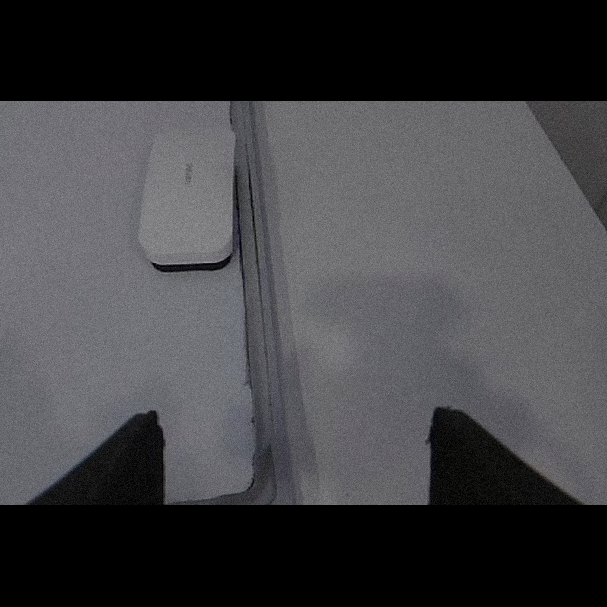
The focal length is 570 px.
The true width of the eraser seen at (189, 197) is 6.2 cm.
